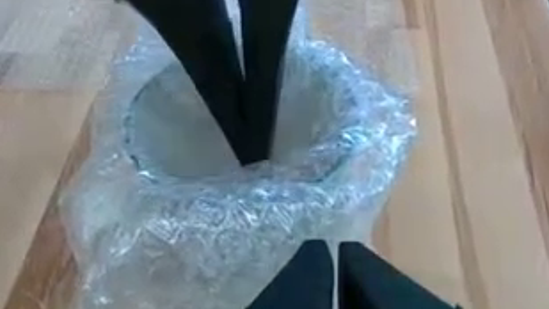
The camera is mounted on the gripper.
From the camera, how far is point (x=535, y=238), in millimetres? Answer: 297 millimetres
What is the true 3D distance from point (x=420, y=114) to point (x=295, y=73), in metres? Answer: 0.161 metres
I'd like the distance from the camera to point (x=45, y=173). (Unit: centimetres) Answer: 33.9 centimetres
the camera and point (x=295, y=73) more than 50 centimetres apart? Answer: No
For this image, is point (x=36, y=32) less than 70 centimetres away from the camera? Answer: Yes
